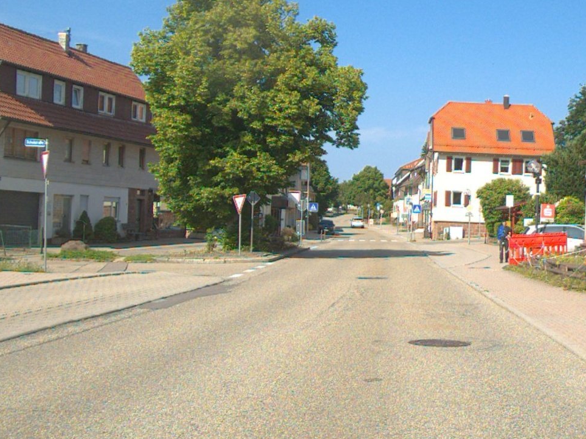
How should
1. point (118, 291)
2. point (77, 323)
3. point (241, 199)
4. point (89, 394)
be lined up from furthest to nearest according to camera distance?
1. point (241, 199)
2. point (118, 291)
3. point (77, 323)
4. point (89, 394)

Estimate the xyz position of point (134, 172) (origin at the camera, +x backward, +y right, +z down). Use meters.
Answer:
(-58.85, -9.20, -2.63)

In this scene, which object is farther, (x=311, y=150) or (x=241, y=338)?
(x=311, y=150)

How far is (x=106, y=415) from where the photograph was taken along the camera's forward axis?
804cm

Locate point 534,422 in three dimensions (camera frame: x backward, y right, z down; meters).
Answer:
(-7.56, 1.90, 1.53)

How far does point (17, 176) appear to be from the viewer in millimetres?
47115

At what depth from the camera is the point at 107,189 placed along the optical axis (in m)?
55.6

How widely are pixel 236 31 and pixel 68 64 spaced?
2015 centimetres

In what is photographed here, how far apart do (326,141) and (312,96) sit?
2.07m

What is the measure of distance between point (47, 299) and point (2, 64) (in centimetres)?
2984

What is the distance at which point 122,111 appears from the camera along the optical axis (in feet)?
191

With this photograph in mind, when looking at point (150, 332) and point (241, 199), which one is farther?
point (241, 199)

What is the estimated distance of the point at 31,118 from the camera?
4723cm

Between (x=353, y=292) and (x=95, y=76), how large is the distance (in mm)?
39805

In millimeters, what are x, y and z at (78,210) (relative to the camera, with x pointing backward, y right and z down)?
(-52759, -11071, -434)

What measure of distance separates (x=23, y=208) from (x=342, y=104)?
16601mm

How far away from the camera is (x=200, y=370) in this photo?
407 inches

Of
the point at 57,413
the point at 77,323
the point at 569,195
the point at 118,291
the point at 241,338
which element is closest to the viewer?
the point at 57,413

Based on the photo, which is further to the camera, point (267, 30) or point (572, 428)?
point (267, 30)

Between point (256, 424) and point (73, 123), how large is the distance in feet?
149

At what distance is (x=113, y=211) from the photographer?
56730 mm

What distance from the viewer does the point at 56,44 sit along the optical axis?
193 feet

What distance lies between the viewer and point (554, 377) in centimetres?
975
